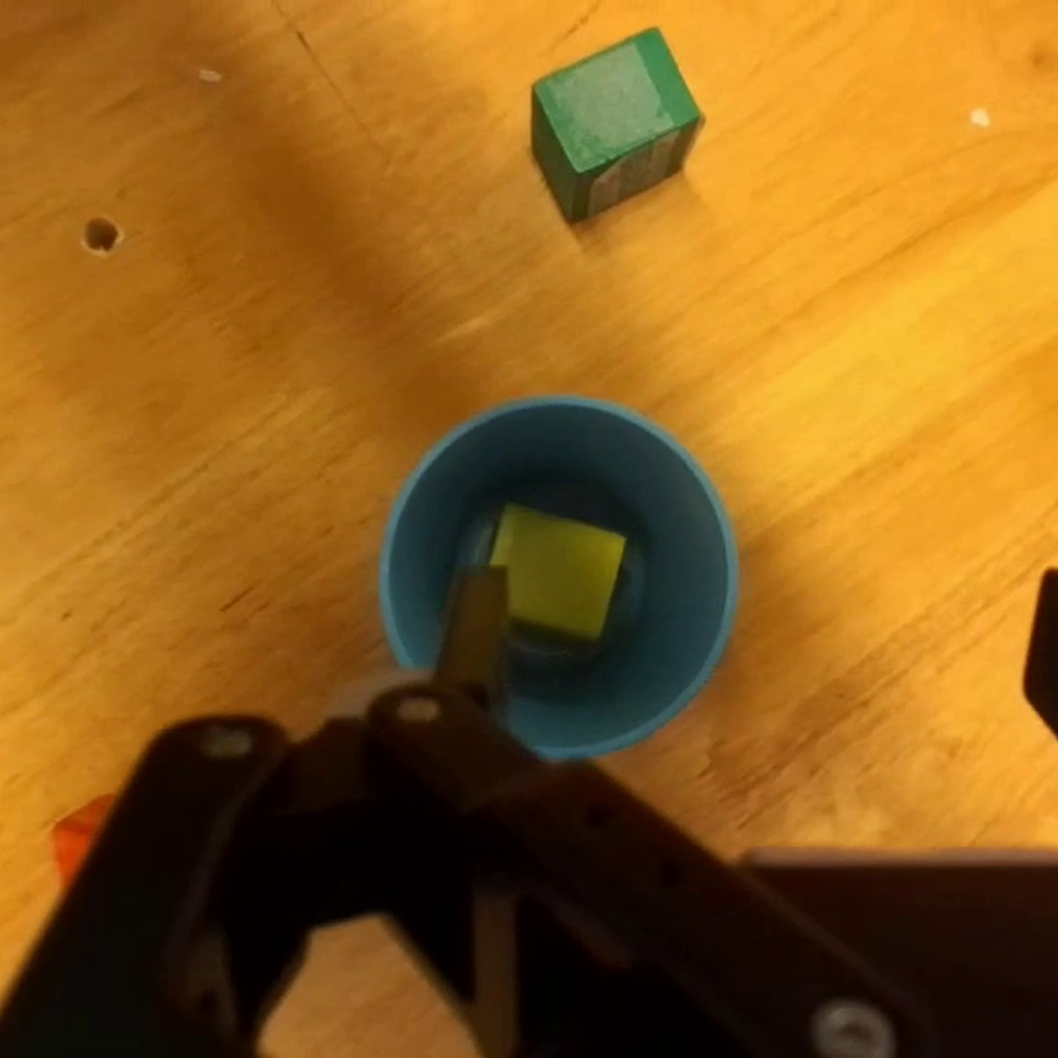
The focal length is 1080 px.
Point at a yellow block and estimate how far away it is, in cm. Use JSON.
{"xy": [563, 573], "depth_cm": 28.2}
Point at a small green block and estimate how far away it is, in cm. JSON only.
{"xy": [614, 124], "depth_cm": 28.3}
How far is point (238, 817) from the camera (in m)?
0.097
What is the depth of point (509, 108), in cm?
32.7
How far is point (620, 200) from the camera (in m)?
0.323
